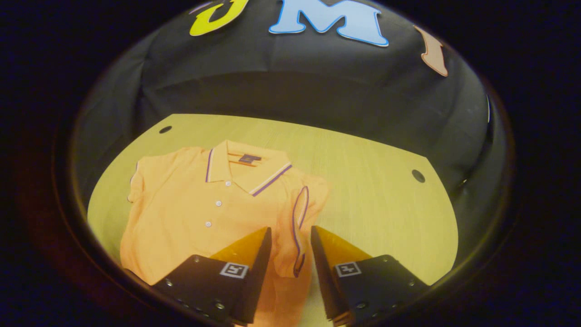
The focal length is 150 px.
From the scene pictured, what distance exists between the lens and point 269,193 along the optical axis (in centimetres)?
22.4

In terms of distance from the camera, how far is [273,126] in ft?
1.30

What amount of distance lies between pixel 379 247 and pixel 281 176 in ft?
0.71

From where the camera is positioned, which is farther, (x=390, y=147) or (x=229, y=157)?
(x=390, y=147)

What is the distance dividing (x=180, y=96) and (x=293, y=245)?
684mm

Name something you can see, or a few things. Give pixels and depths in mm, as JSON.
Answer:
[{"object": "shirt", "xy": [213, 213], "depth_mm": 185}, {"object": "table", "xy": [386, 200], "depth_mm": 234}]

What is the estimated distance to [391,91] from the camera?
0.29 meters

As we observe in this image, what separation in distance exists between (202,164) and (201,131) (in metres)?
0.17

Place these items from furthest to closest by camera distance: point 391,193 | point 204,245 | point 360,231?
1. point 391,193
2. point 360,231
3. point 204,245

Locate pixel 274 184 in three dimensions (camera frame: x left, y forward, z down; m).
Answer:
(0.027, 0.238, 0.033)

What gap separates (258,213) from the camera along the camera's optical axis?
0.20 m

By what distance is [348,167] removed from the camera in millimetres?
296

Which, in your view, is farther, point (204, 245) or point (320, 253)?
point (204, 245)

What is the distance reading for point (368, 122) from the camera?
15.01 inches

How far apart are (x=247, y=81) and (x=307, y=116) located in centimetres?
23.0

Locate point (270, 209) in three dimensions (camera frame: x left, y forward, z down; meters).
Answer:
(0.030, 0.202, 0.070)

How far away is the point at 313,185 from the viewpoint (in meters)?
0.25

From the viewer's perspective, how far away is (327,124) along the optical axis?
1.376 feet
